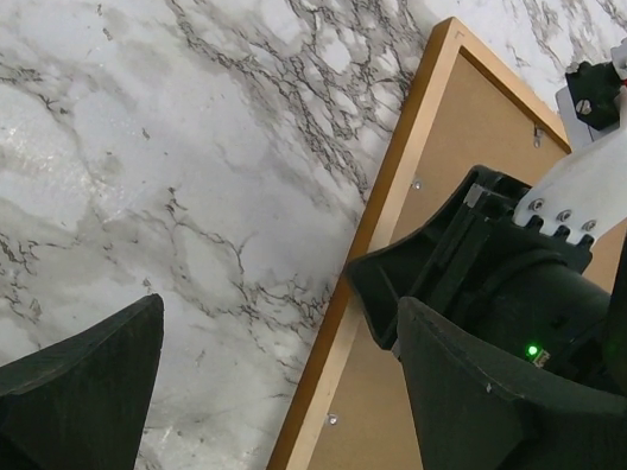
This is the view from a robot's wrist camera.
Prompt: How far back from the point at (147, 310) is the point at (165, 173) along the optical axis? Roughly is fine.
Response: The depth offset of the point at (165, 173) relative to the point at (147, 310) is 0.13 m.

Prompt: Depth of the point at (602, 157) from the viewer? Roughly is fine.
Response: The point at (602, 157) appears at a camera distance of 0.19 m.

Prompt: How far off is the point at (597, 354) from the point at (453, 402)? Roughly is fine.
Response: The distance from the point at (453, 402) to the point at (597, 354) is 0.09 m.

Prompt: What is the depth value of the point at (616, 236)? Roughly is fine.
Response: The point at (616, 236) lies at roughly 0.46 m from the camera.

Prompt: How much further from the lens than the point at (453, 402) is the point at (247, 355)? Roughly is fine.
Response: The additional distance from the camera to the point at (247, 355), beyond the point at (453, 402), is 0.19 m.

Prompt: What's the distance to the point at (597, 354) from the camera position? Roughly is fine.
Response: The point at (597, 354) sits 0.16 m from the camera.

